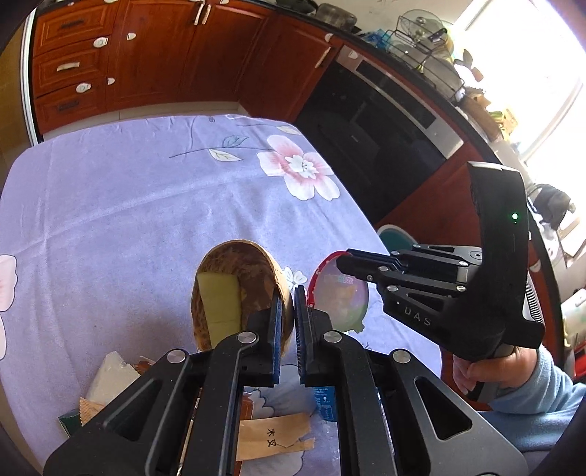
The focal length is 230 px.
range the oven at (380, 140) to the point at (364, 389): 82.5 centimeters
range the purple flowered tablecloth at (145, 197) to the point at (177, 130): 14.8 centimeters
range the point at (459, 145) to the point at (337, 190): 48.8 centimeters
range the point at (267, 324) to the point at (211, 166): 26.4 centimeters
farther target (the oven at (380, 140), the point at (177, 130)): the oven at (380, 140)
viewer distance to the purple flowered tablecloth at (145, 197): 22.4 centimeters
